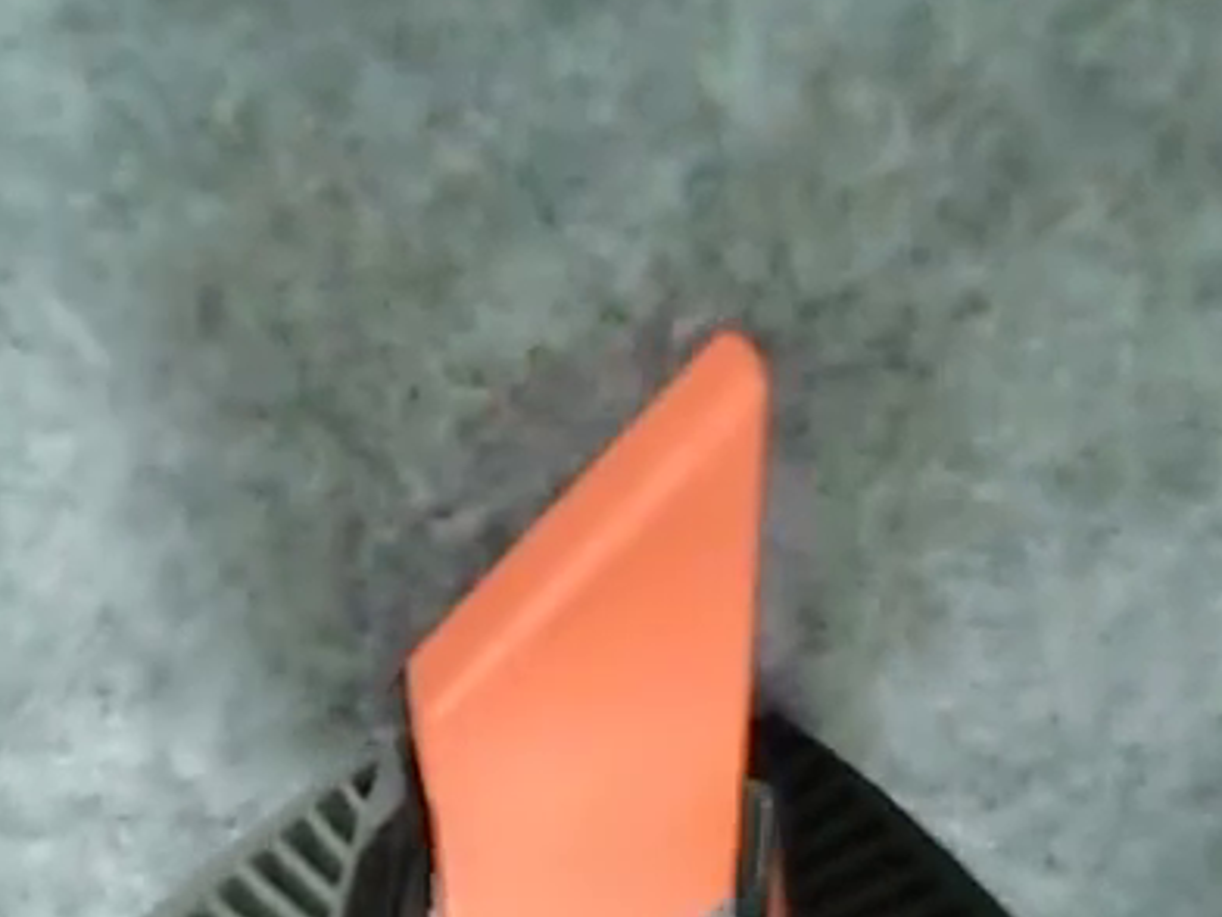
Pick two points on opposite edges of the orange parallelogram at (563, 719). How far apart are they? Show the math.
Physical size ≈ 2.6 cm
Edge pixels: (410, 710), (749, 730)
Size in the image = √((749 - 410)² + (730 - 710)²) = 340 px
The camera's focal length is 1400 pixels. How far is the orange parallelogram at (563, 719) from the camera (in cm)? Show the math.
Distance from the camera = focal length × physical size / size in the image = 1400 × 2.6 / 340 = 10.7 cm
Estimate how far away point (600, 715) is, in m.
0.11
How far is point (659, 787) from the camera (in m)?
0.11
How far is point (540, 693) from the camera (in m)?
0.10
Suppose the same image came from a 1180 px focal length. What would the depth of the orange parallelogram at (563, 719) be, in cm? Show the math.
Distance from the camera = focal length × physical size / size in the image = 1180 × 2.6 / 340 = 9.0 cm
